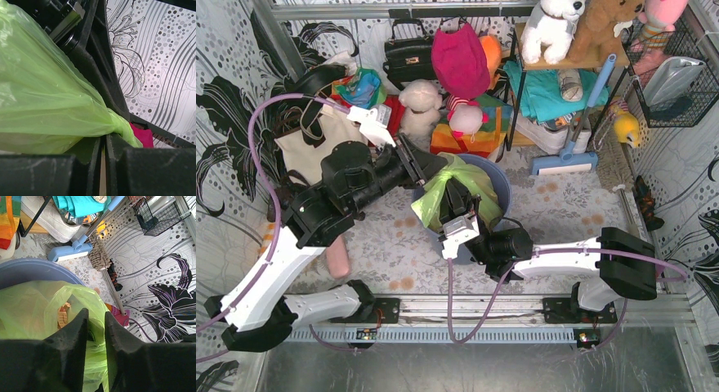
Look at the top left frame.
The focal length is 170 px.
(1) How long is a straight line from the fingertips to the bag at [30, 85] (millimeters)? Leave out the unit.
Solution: 78
